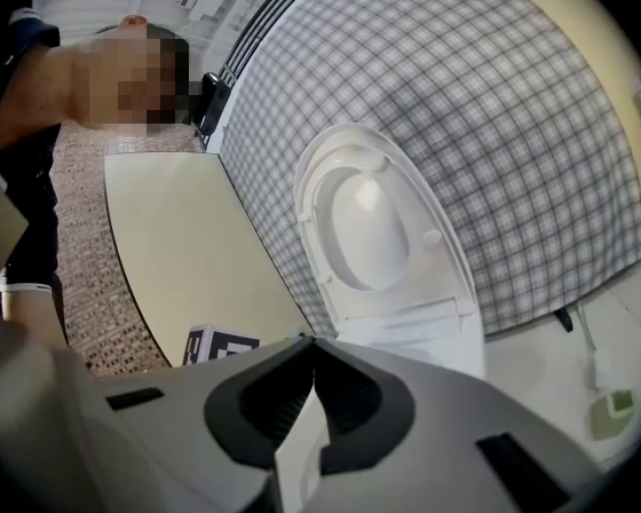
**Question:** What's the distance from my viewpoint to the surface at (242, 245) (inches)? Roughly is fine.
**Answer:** 42

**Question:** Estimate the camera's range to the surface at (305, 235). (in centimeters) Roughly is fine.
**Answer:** 50

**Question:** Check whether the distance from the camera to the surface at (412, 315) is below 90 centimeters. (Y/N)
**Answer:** Y

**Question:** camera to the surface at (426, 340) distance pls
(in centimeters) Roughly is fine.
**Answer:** 30

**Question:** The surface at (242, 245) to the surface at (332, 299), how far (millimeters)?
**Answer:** 824

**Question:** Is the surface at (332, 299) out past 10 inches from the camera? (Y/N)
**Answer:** Y

